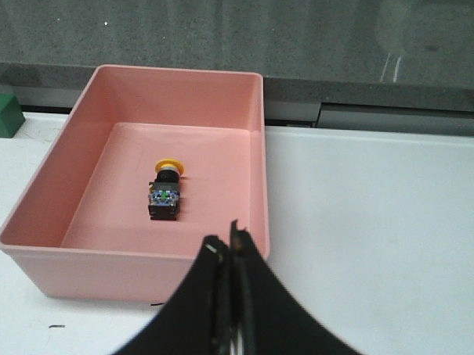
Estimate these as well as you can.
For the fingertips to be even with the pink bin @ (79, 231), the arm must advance 30.1 centimetres.
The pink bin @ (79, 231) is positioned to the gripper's left.
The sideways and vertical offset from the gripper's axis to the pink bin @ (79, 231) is 17.3 centimetres to the left and 17.2 centimetres down.
